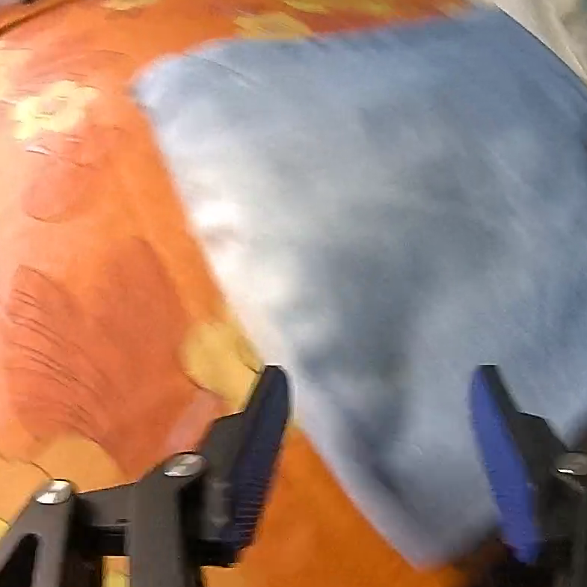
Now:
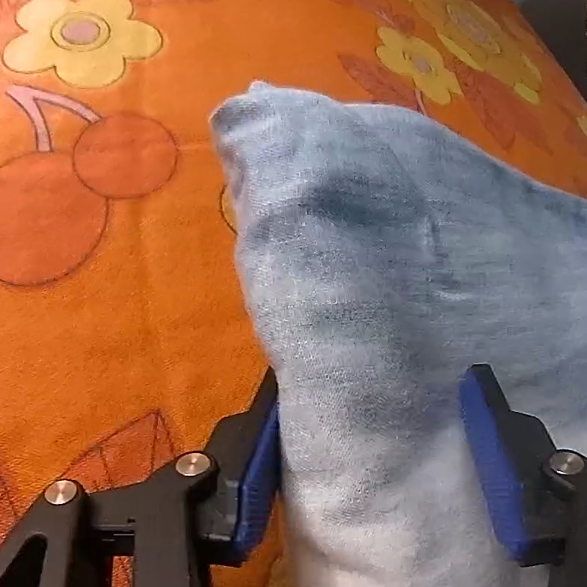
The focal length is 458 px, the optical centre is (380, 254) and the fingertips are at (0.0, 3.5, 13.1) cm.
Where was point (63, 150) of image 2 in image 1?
[68, 159]
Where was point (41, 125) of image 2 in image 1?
[51, 154]
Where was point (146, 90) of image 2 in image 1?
[99, 116]
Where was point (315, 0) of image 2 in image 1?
[187, 24]
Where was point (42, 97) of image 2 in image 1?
[46, 143]
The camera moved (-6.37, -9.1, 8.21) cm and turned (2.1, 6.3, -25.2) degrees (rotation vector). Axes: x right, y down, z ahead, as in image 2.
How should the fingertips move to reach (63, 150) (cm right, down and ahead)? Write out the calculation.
Same point in image 1: (68, 159)
Lens distortion: too large to triangulate
Estimated depth ~ 11.4 cm
Right of the camera ~ -9.8 cm
Down from the camera ~ -3.2 cm
From the fingertips = (right, down, depth) - fingertips = (-9.8, -3.2, 11.4) - (0.0, 3.5, 13.1) = (-9.8, -6.7, -1.7) cm
Between the fingers? no
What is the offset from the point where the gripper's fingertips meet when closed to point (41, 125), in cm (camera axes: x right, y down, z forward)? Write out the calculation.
Same point in image 1: (51, 154)
Lens distortion: too large to triangulate
Estimated depth ~ 11.2 cm
Right of the camera ~ -10.8 cm
Down from the camera ~ -4.1 cm
From the fingertips = (right, down, depth) - fingertips = (-10.8, -4.1, 11.2) - (0.0, 3.5, 13.1) = (-10.8, -7.6, -1.9) cm
Between the fingers? no
